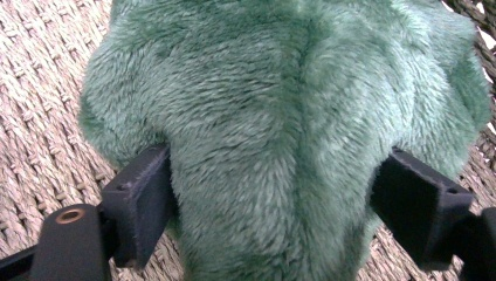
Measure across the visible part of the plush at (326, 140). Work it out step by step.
Real size ≈ 13.5 cm
Edges: (89, 140), (474, 140)
Size in the image = 474 − 89 = 385 px
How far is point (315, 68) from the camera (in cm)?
7.5
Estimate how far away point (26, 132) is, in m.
0.140
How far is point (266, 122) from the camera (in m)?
0.074
